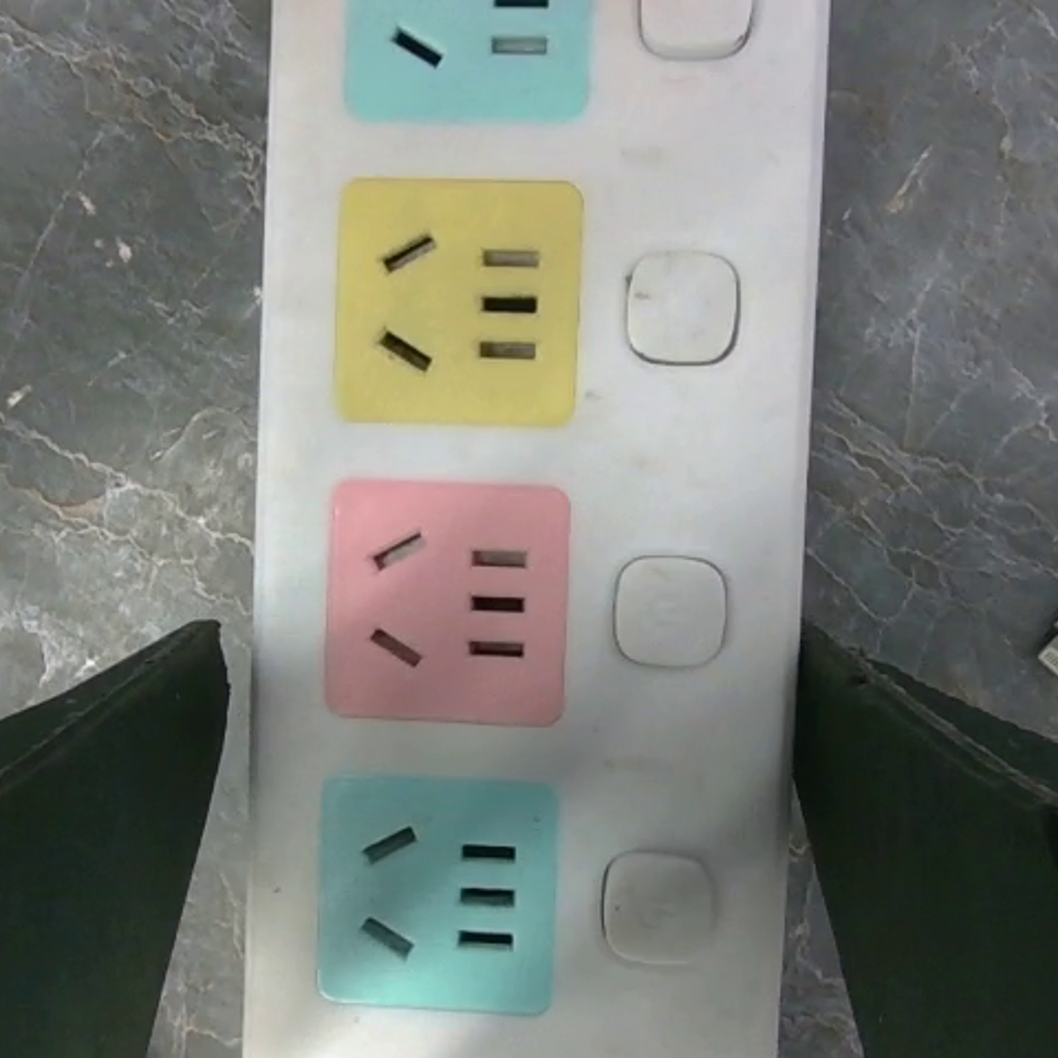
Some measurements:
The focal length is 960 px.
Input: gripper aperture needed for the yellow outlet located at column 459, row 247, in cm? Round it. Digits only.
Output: 3
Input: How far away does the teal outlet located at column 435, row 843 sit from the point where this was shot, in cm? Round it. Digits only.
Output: 13
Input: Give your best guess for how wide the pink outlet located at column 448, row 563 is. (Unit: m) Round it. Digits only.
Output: 0.03
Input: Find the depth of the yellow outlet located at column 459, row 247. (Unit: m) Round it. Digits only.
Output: 0.13
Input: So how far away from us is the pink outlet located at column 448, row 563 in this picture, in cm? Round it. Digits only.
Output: 13
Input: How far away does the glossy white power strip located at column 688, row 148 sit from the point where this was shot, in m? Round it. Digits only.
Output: 0.13
